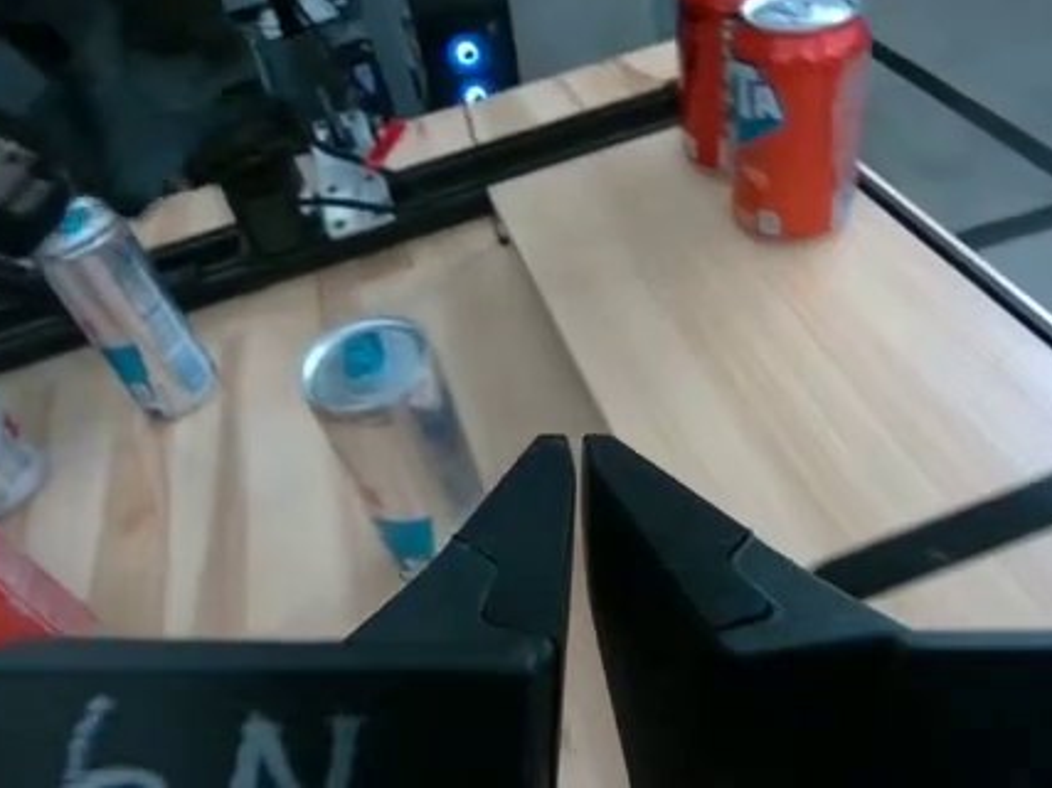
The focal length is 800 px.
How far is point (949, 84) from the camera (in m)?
2.13
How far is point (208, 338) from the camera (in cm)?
55.7
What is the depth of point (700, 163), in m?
0.50
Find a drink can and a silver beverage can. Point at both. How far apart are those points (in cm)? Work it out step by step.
Drink can: pixel (799, 45), depth ≈ 36.4 cm
Silver beverage can: pixel (99, 269), depth ≈ 43.1 cm
Gap across the image ≈ 36.8 cm
Depth gap = 43.1 - 36.4 = 6.7 cm
Total distance = sqrt(gap across the image^2 + depth gap^2) = sqrt(36.8^2 + 6.7^2) = 37.4 cm
